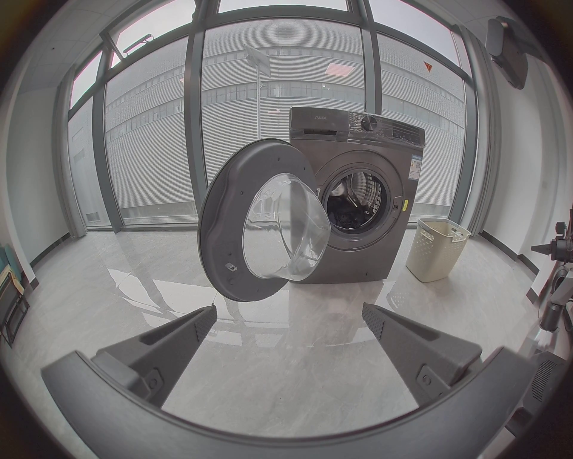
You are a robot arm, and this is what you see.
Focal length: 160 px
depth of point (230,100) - 100 centimetres
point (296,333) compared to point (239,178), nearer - point (239,178)
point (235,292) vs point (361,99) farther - point (361,99)
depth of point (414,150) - 49 centimetres
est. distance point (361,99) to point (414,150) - 93 centimetres
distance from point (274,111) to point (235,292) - 131 centimetres
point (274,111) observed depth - 106 centimetres
